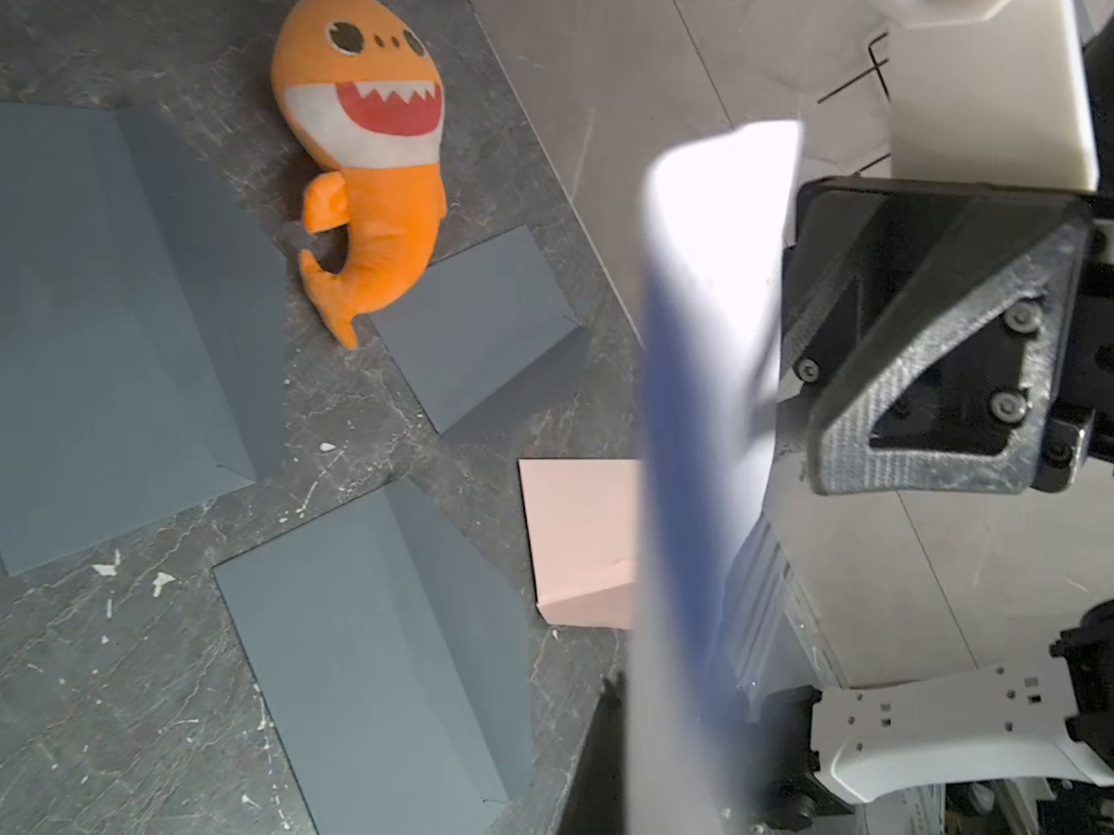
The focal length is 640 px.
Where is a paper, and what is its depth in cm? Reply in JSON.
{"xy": [81, 264], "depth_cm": 33.9}
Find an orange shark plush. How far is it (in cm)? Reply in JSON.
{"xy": [355, 77], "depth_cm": 42.3}
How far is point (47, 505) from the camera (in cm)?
29.8
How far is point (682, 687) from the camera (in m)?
0.095
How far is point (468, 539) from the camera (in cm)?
47.7
